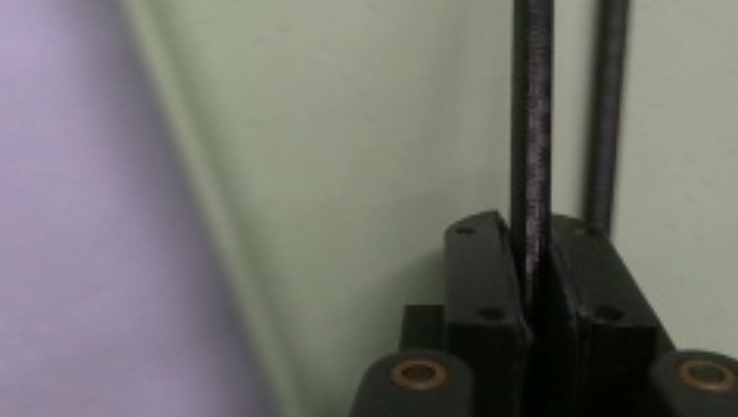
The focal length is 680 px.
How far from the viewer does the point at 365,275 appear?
0.10 metres

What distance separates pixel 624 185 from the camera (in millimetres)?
119

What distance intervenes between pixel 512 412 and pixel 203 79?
2.50 inches

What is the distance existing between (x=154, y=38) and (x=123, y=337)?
1.63 inches

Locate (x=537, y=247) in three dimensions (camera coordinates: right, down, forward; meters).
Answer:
(0.023, 0.005, 0.090)

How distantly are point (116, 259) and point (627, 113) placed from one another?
0.293ft

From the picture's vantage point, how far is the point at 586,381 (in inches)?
2.86

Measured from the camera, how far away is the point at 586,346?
0.236ft

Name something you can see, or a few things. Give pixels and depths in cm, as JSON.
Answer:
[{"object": "thin black chopstick", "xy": [534, 76], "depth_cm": 8.9}]

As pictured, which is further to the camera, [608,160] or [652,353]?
[608,160]

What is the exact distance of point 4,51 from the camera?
0.334ft

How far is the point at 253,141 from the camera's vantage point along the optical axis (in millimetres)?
102

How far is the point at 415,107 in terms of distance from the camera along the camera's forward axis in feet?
0.36

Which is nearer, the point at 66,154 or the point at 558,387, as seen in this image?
the point at 558,387

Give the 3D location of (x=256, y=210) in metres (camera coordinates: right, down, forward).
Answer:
(-0.016, 0.000, 0.100)

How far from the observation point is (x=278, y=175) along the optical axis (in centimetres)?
10.2
